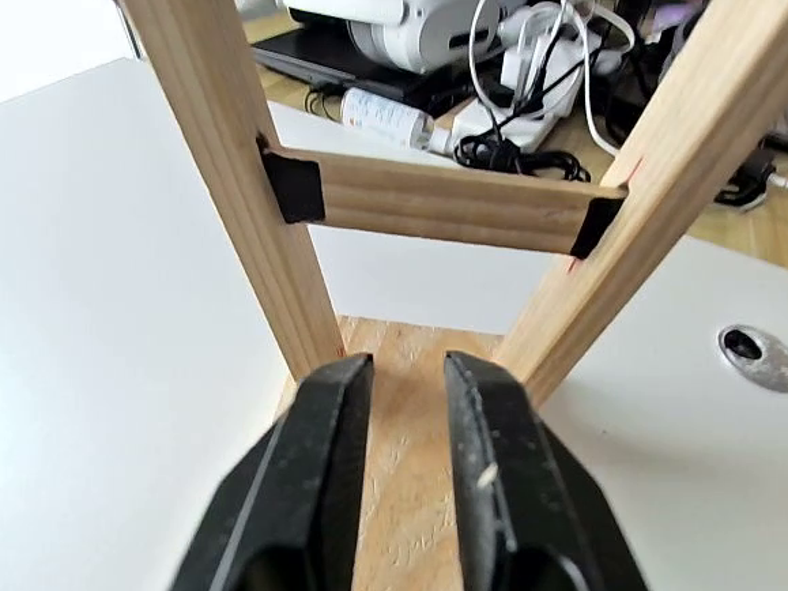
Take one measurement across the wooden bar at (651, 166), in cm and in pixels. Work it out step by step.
True size: about 2.9 cm
Endpoints: (623, 145), (704, 206)
Size in the image = sqrt((704 - 623)^2 + (206 - 145)^2) = 101 px
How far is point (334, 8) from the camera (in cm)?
48.5
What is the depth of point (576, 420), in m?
0.236
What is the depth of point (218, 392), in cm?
22.1
